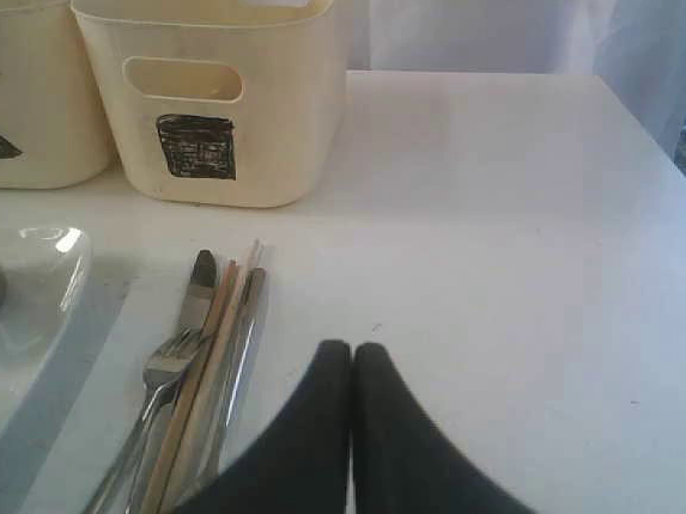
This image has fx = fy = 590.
| camera range to point (602, 17) | 0.682 m |
| Distance (point (24, 92), point (95, 185)) | 0.090 m |
| deeper of point (601, 283) and point (620, 126) | point (620, 126) |
